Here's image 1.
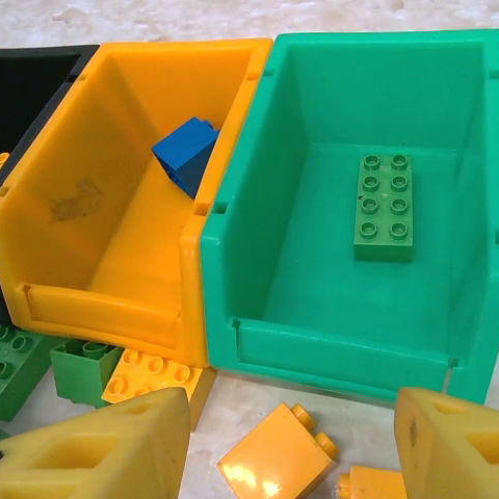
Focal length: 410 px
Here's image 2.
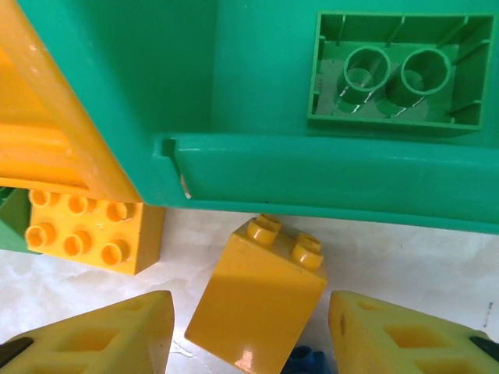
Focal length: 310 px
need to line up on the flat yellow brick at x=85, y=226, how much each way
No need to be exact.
Left 6 cm, up 1 cm.
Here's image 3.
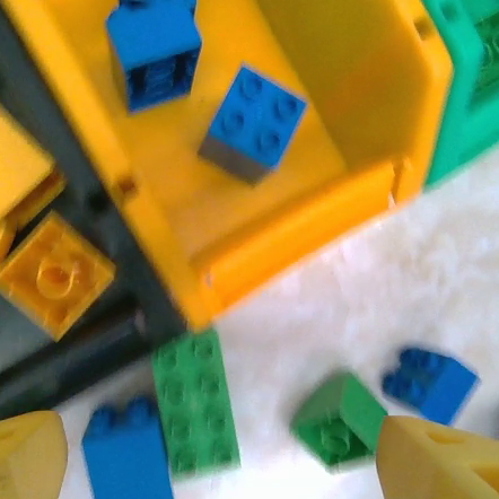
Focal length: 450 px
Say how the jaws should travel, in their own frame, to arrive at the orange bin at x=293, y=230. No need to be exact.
Right 3 cm, up 1 cm, forward 10 cm.
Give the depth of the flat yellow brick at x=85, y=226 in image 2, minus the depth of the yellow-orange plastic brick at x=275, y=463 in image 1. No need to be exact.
-5 cm.
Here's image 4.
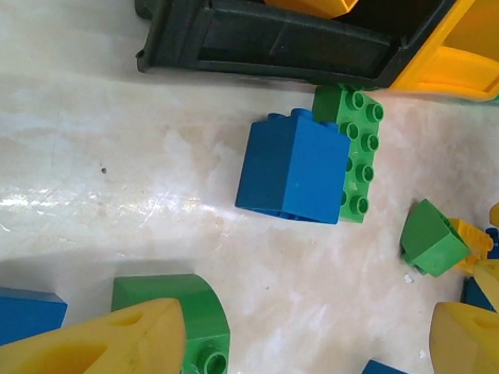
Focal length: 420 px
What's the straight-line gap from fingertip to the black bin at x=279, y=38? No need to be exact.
Approximately 9 cm.
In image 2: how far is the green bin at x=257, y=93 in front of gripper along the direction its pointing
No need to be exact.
Approximately 5 cm.
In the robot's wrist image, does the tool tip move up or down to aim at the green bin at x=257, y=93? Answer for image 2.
Up.
